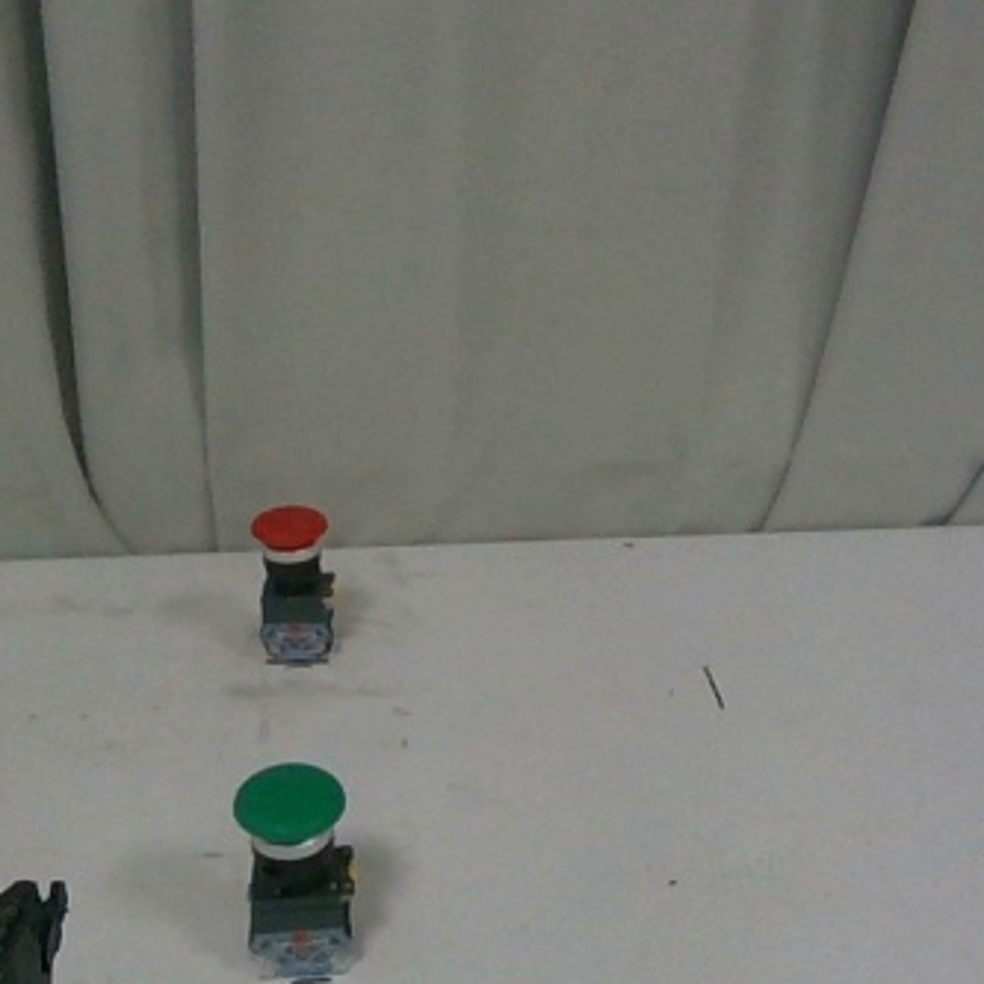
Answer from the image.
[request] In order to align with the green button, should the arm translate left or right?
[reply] left
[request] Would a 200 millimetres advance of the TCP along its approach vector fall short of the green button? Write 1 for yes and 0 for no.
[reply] 1
